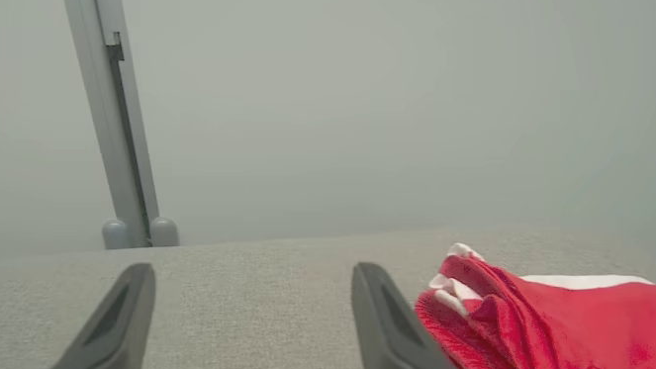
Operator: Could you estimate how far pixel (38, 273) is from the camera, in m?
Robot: roughly 0.347 metres
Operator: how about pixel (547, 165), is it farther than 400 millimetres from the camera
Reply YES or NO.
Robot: YES
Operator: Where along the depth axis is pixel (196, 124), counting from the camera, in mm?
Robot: roughly 661 millimetres
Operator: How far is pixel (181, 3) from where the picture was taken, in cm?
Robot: roughly 60.0 centimetres
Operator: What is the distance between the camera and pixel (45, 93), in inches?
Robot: roughly 24.0 inches
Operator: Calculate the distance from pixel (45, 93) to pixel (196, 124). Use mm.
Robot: roughly 205 millimetres
